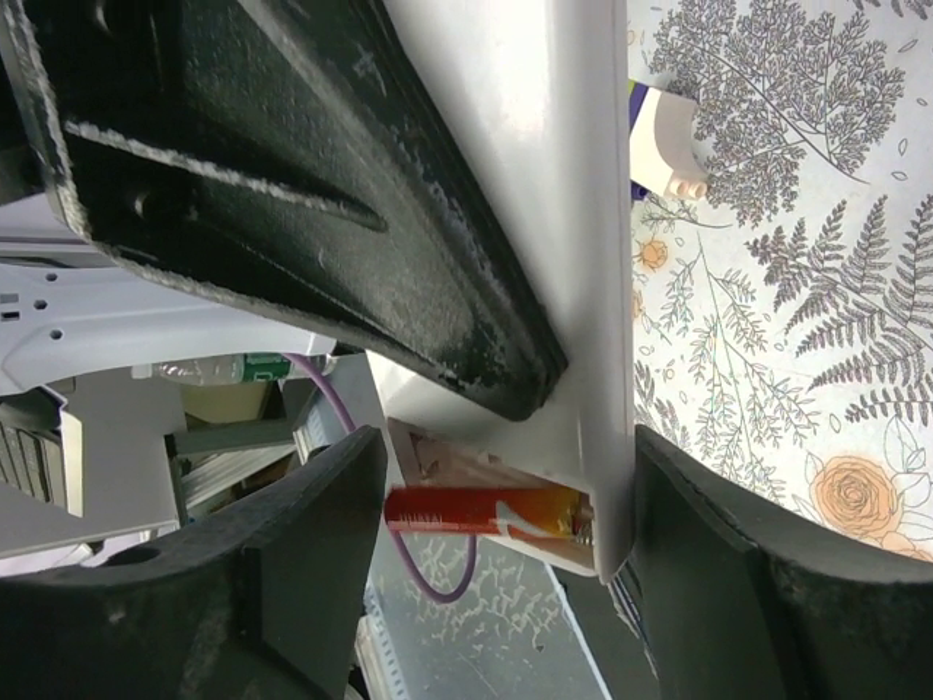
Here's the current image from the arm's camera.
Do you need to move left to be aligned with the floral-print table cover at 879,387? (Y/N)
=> N.
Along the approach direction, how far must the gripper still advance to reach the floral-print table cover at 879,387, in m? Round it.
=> 0.09 meters.
